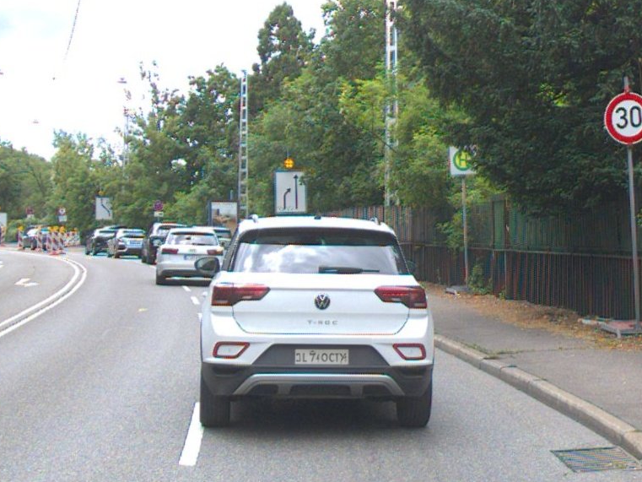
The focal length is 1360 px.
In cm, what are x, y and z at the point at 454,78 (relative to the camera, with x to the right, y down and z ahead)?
(197, -228, 1997)

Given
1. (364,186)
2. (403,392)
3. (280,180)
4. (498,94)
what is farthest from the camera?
(280,180)

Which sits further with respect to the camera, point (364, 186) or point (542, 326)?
point (364, 186)

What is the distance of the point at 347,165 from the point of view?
54.7m

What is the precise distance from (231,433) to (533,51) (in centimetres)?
890

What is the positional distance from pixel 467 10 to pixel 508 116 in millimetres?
2840

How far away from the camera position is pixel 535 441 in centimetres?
975

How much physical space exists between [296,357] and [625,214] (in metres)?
10.5

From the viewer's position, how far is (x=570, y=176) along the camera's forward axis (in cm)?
1889

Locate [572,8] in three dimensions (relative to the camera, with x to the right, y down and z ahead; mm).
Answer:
(3234, -2840, 17303)

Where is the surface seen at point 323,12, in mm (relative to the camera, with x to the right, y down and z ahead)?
(108, -7819, 48903)

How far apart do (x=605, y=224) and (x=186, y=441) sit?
1149cm

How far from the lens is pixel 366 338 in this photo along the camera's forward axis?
949cm

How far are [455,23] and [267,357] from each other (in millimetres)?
10732

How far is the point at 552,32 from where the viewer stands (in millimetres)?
17110

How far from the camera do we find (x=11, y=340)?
18006 mm

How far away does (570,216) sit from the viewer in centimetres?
2156

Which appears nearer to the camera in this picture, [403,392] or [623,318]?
[403,392]

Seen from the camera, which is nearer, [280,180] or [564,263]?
[564,263]

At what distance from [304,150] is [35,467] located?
45287mm

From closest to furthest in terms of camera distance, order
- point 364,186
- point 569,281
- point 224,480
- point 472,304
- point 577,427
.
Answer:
point 224,480
point 577,427
point 569,281
point 472,304
point 364,186

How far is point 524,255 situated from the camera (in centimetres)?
2461

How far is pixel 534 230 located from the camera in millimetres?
23936
